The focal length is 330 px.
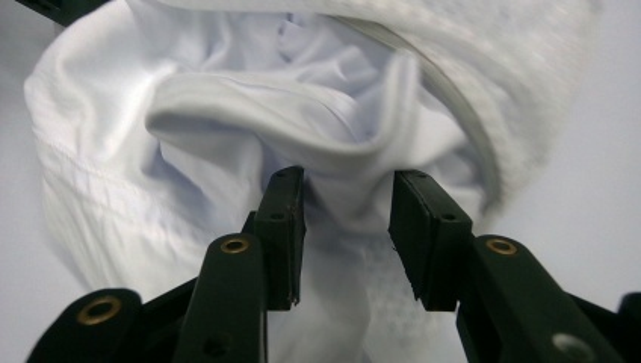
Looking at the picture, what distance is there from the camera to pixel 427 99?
142mm

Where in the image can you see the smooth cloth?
(348, 188)

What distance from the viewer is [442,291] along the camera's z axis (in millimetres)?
78

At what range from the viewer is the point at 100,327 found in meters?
0.053

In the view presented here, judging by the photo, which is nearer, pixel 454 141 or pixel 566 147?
pixel 454 141

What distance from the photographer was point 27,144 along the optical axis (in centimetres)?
17.6

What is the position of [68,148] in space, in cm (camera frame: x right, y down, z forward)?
(-12.6, -1.6, 16.3)

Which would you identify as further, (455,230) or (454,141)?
(454,141)

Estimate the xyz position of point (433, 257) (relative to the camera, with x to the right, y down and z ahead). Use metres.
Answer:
(0.026, 0.018, 0.076)

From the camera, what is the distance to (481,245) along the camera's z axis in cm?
7.0

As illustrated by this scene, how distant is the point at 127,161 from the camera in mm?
163

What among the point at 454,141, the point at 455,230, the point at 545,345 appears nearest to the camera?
the point at 545,345

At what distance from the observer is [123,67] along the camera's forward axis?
6.67 inches

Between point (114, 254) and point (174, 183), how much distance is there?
0.042 meters

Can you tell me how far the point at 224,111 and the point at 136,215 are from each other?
72 millimetres

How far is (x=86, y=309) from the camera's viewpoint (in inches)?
2.24

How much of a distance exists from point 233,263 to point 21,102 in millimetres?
200

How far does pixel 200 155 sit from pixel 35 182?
9.9 centimetres
